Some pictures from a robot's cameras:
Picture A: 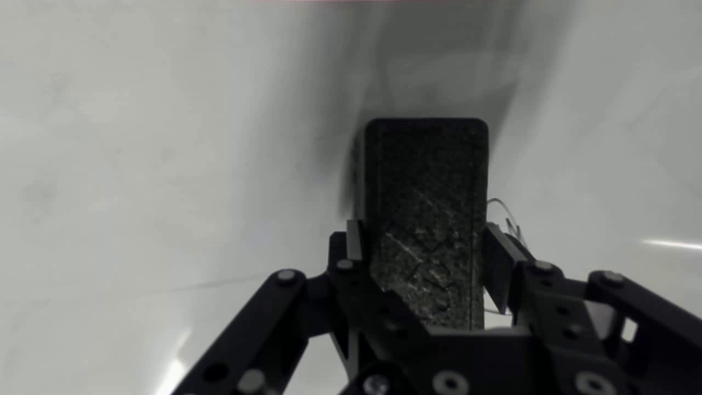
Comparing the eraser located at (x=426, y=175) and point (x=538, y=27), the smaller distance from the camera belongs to the eraser located at (x=426, y=175).
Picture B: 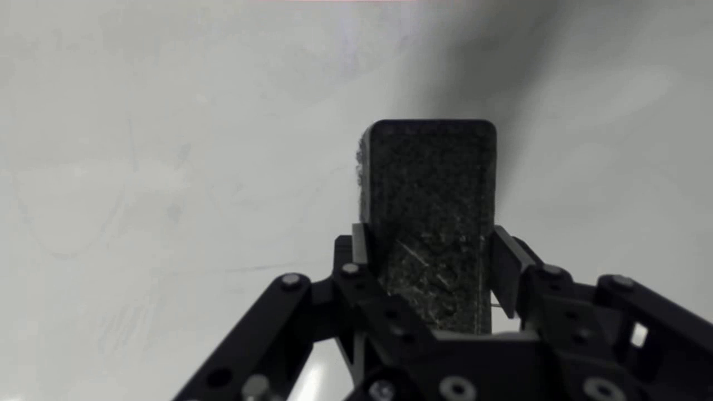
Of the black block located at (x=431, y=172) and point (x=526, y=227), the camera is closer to the black block located at (x=431, y=172).
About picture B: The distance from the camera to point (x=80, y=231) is twenty-seven centimetres.
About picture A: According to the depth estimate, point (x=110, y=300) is sixteen centimetres from the camera.
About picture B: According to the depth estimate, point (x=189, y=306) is twenty-six centimetres from the camera.
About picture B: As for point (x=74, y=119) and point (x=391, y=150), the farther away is point (x=74, y=119).
